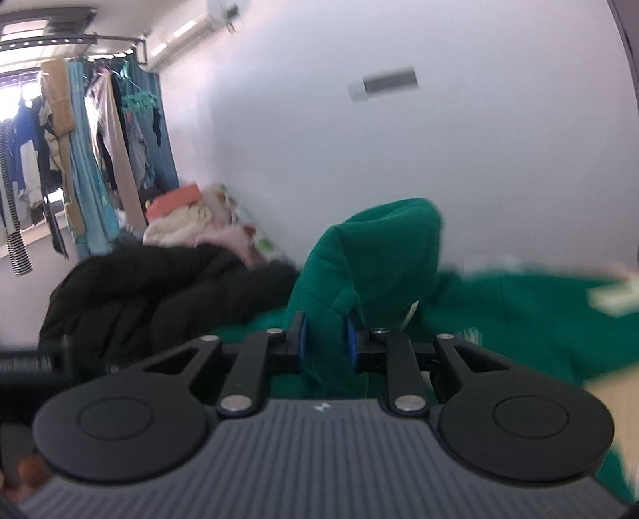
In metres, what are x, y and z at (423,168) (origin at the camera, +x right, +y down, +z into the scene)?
(0.508, -0.436, 1.443)

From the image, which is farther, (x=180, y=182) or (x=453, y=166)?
(x=180, y=182)

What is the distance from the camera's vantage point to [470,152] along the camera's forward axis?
130.6cm

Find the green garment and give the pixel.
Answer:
(372,256)

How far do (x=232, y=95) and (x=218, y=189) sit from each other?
2.194ft

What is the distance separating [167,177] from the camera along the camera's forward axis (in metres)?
2.058

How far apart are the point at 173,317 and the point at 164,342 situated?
5.6 cm

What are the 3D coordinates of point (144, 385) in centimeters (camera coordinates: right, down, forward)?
(-4.3, 3.2, 5.6)

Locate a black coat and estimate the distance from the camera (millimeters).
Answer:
[152,296], 619 millimeters

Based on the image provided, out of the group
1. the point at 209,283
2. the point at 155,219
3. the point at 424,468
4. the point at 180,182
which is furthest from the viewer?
the point at 180,182

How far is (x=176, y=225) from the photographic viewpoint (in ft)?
5.625

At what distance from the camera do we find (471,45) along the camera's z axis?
1.080 m

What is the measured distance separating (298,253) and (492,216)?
1.236 metres

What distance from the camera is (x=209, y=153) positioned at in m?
1.993

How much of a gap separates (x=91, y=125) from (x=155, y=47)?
37.86 inches

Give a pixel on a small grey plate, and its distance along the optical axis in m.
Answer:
(383, 84), 1.355 m

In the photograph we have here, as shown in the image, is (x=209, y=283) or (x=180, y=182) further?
(x=180, y=182)

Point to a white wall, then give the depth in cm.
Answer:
(479,160), 130.0 cm

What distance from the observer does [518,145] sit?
117.9cm

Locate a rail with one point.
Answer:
(80, 40)

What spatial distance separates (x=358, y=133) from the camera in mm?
1518

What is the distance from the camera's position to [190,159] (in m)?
2.093
